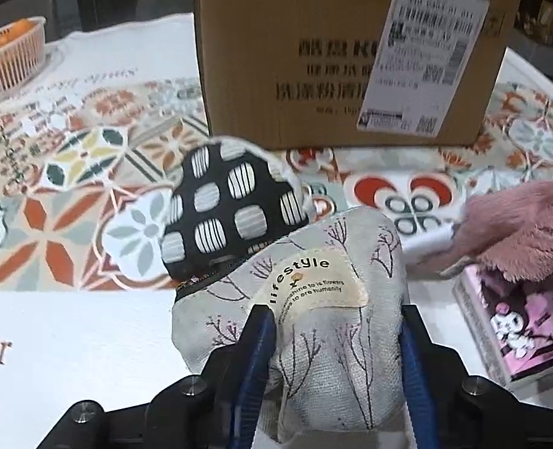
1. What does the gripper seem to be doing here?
It seems to be gripping or picking up a light-coloured fabric item from the table.
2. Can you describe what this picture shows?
A black gripper is at a light fabric item printed with branches on a patterned tablecloth, with a black-and-white patterned item, a brown box, a pink cloth and a pink cartoon-printed packet around it.
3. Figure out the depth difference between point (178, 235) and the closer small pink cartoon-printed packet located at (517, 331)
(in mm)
56 millimetres
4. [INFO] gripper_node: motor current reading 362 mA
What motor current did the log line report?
362 mA
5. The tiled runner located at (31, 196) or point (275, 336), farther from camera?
the tiled runner located at (31, 196)
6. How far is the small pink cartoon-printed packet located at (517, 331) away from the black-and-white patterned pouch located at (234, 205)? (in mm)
164 millimetres
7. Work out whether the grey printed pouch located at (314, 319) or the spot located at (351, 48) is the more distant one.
the spot located at (351, 48)
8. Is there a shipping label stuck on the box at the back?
Yes, a white label with printed codes is stuck on the box.
